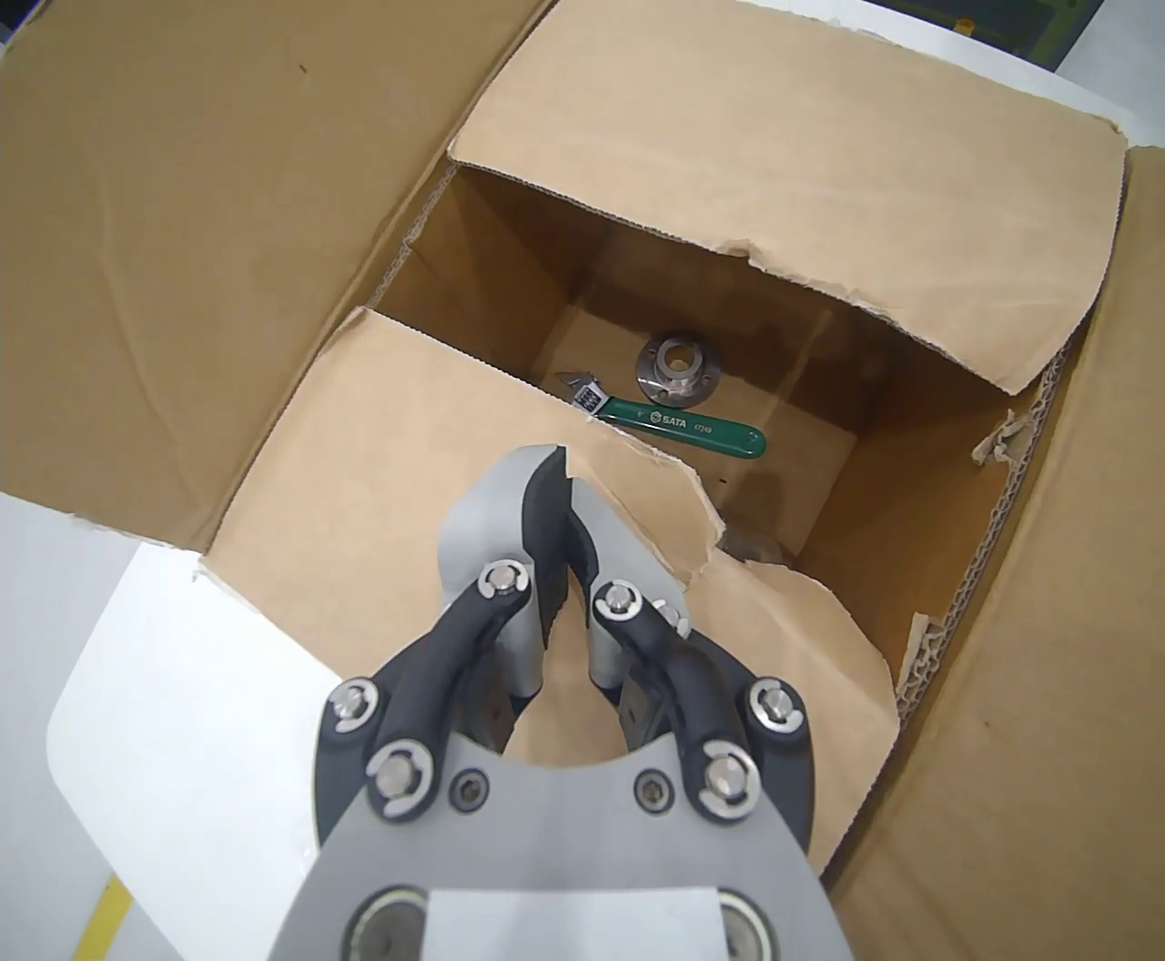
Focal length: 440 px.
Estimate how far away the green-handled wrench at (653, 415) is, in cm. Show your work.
Actual span: about 13.4 cm
Edge pixels: (572, 390), (764, 451)
Span in pixels = sqrt((764 - 572)^2 + (451 - 390)^2) = 201 px
Distance = focal length * actual span / span in pixels = 440 * 13.4 / 201 = 29.3 cm
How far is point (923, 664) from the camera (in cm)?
11.9
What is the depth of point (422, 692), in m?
0.071
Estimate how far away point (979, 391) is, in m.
0.156
